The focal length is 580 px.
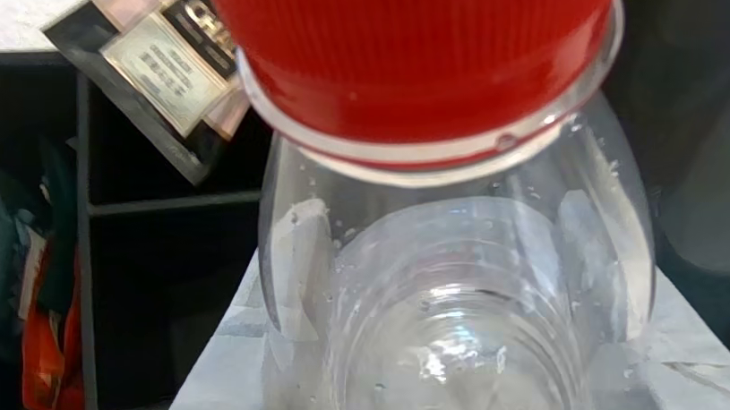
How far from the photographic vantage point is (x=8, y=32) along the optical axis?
41.7 cm

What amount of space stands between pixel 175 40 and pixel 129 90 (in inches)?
1.19

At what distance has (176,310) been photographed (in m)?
0.284

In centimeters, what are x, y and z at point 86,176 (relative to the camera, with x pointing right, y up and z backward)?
(-11.0, 1.1, -23.8)

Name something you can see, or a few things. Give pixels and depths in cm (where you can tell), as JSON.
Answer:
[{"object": "black compartmented box", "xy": [175, 203], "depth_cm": 24.2}, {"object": "red cap", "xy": [406, 13]}]

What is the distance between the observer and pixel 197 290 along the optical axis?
11.37 inches

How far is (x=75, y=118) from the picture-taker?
0.867ft

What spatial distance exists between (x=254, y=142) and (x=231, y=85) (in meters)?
0.027

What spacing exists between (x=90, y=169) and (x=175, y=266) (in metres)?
0.059

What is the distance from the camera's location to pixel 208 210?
0.246 m

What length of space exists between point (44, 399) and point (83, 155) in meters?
0.097

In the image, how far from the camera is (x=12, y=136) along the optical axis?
9.77 inches

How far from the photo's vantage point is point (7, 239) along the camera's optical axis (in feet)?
0.733

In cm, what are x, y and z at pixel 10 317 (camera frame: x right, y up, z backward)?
(-12.6, -4.0, -21.0)

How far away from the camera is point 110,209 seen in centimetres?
23.4
